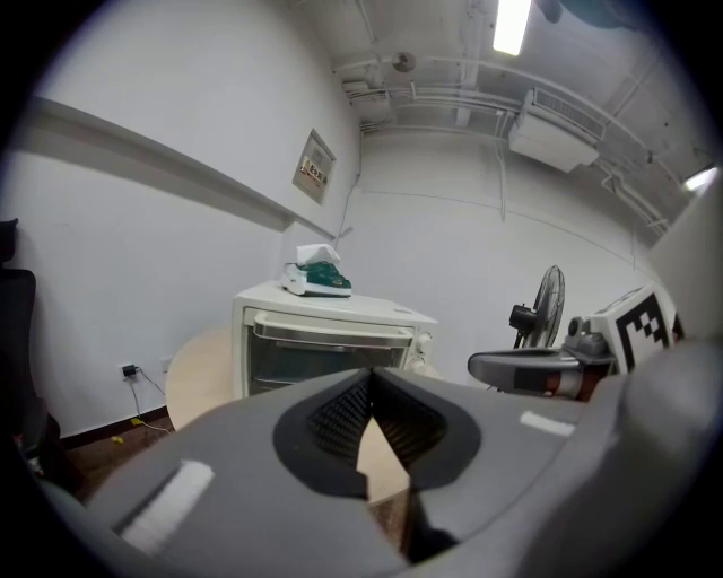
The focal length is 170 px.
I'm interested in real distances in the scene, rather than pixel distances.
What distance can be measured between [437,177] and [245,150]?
6.024 ft

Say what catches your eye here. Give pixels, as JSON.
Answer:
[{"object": "oven", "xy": [329, 346]}]

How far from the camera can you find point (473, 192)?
153.5cm

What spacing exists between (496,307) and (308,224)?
198.6cm

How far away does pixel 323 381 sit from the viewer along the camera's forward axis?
3.39 inches

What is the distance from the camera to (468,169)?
1.540 m

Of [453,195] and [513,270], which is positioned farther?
[453,195]

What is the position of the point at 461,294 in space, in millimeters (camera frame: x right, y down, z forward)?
(965, 68, 1568)

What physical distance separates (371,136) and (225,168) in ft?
6.761

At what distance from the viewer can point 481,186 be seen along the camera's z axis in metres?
1.507

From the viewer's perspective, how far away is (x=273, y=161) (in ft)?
2.901

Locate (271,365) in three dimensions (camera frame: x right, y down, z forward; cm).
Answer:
(-22.6, 19.0, 36.2)

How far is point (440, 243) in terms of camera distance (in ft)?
5.370

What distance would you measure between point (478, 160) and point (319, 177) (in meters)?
1.817

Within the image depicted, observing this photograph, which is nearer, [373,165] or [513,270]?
[513,270]

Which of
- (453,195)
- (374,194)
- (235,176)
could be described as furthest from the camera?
(374,194)

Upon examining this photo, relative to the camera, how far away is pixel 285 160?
963 mm

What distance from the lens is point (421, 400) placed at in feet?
0.209
